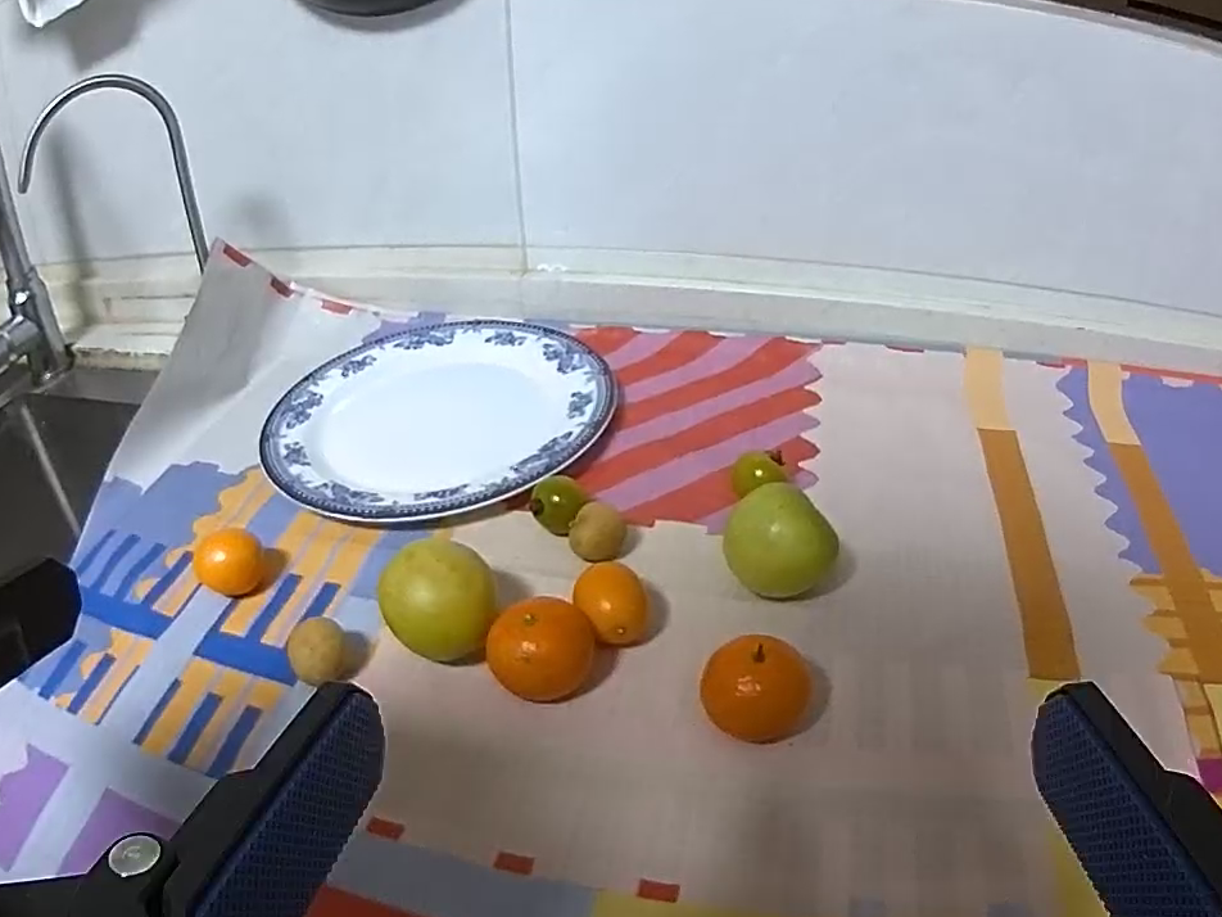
- To grasp the orange at (757, 682), what opening width is needed? Use mm.
= 40
- hey which is further back, the orange at (757, 682) or the blue-rimmed white plate at (451, 416)
= blue-rimmed white plate
- To pick up the green apple at (778, 538), how wide is it across? Use mm.
= 44
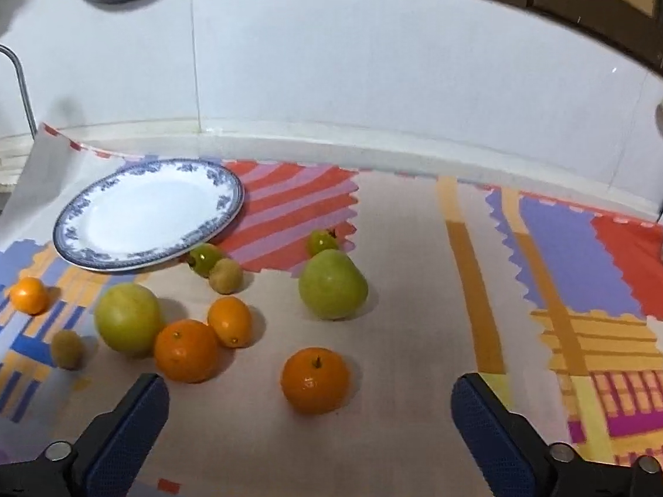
- hey which is further back, the orange at (316, 375) or the green apple at (332, 285)
= green apple
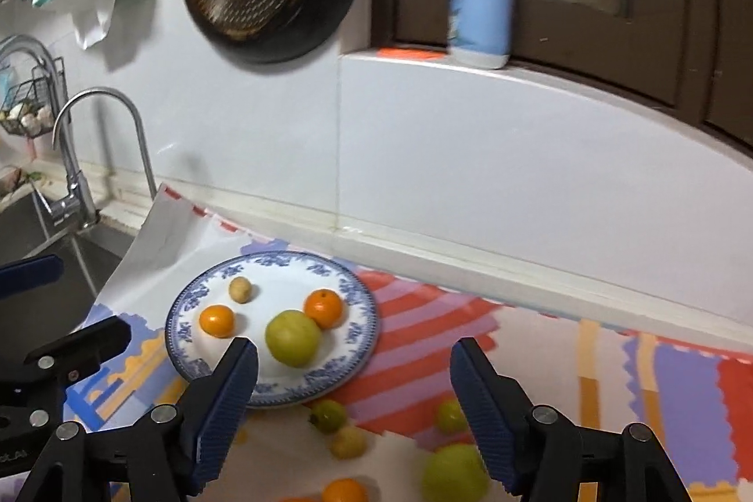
- hey which is further back, the green apple at (291, 334) or the blue-rimmed white plate at (282, 277)
= blue-rimmed white plate
